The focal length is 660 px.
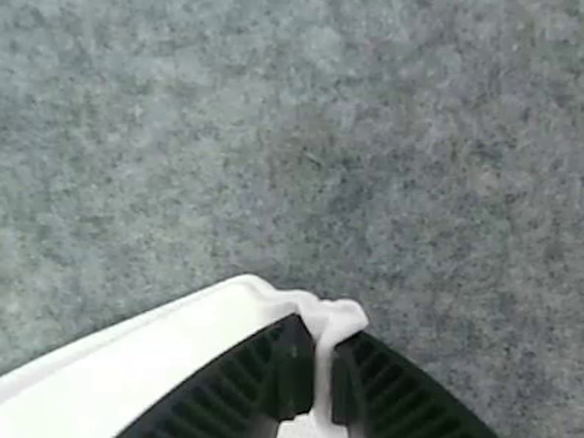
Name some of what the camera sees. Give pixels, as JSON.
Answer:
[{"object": "grey table", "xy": [542, 98]}, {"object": "white shirt", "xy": [62, 412]}]

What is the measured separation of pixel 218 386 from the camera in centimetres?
11.0

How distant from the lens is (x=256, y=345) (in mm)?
123

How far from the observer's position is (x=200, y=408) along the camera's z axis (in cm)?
10.5

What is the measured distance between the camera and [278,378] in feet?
0.390

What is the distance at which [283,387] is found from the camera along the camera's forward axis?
12.0 centimetres

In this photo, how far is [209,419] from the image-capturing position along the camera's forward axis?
103 millimetres

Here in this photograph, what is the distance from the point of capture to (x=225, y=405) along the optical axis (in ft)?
0.347

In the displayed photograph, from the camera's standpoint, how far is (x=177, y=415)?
0.338ft
